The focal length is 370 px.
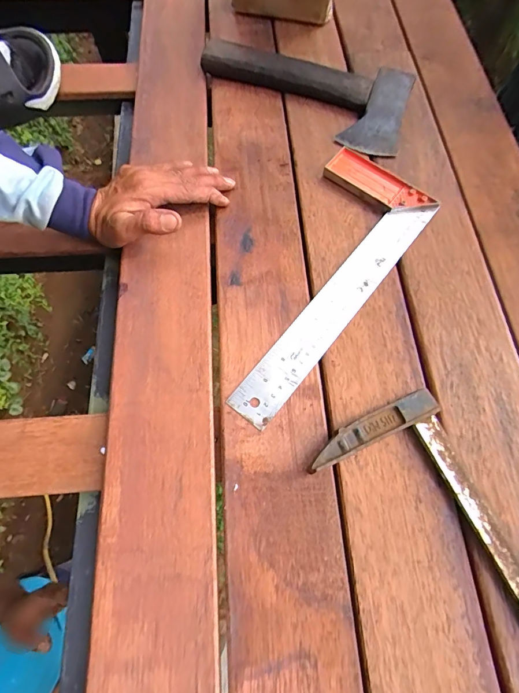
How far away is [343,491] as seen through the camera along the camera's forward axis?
0.966 ft

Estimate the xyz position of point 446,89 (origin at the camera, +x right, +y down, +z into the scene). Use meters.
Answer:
(0.242, -0.332, 0.480)

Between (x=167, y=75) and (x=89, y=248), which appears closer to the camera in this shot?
(x=89, y=248)

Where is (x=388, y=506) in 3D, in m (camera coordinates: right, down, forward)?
(0.100, 0.125, 0.290)

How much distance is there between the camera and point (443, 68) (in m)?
0.500

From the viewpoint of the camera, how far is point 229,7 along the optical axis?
54.2 centimetres

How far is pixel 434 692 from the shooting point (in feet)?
0.811

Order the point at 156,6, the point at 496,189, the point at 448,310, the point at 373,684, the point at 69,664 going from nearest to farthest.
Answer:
the point at 373,684, the point at 69,664, the point at 448,310, the point at 496,189, the point at 156,6

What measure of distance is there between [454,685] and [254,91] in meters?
0.607

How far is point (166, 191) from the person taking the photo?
36.0 centimetres

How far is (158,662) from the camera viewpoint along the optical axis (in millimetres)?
250

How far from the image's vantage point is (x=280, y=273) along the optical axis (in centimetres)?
36.9

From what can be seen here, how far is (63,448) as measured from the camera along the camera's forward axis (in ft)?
1.060

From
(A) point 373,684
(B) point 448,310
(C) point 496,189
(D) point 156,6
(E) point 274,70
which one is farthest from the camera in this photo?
(D) point 156,6

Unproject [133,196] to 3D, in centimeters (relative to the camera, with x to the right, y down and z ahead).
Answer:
(-11.9, -14.2, 35.2)

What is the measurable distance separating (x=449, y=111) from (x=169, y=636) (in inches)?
23.68

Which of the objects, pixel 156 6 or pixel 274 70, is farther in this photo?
pixel 156 6

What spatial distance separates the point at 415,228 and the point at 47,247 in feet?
1.293

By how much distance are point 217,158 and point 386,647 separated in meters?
0.483

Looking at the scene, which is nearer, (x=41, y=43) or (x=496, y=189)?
(x=496, y=189)

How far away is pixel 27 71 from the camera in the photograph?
1.554ft

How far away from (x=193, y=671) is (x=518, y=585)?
23.2cm

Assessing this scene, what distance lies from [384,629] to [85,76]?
0.725m
